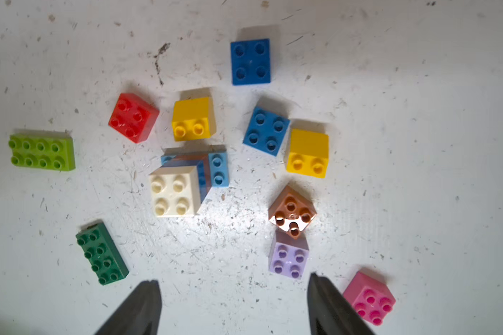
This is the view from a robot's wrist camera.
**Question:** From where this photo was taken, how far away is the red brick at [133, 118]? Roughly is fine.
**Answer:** Approximately 212 millimetres.

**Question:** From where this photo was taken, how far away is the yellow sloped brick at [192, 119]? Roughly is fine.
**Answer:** Approximately 200 millimetres.

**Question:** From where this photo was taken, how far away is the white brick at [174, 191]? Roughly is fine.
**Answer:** Approximately 170 millimetres.

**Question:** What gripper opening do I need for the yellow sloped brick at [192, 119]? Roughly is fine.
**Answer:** Approximately 35 millimetres.

